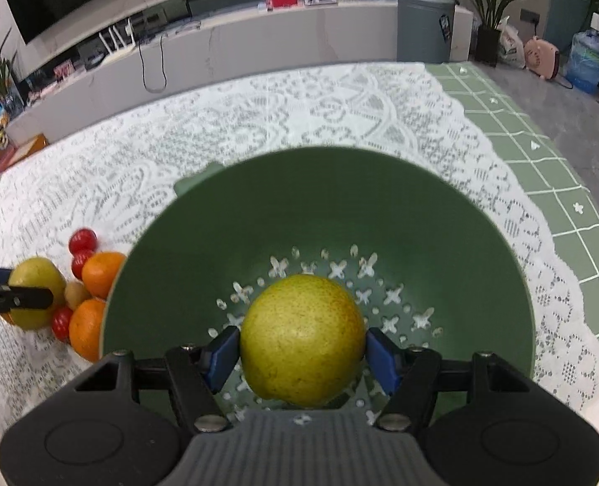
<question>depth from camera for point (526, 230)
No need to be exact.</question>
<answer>220 millimeters</answer>
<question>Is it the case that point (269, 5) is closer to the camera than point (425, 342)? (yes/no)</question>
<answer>no</answer>
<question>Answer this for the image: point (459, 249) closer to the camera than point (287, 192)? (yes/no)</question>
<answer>yes</answer>
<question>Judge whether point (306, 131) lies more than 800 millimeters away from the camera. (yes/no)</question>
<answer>no</answer>
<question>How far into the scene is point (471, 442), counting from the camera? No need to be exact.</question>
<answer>45 millimeters</answer>
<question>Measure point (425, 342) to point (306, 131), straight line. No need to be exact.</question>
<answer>247 millimeters</answer>
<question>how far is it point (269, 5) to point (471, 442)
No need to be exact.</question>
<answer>1672 millimeters</answer>
